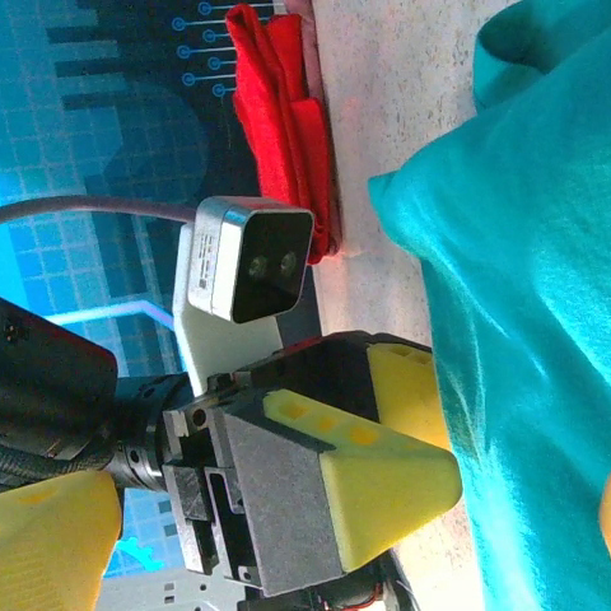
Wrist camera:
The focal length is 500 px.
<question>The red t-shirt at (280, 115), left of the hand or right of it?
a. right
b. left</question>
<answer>b.</answer>
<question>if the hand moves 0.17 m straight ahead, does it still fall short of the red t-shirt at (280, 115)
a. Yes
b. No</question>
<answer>a.</answer>
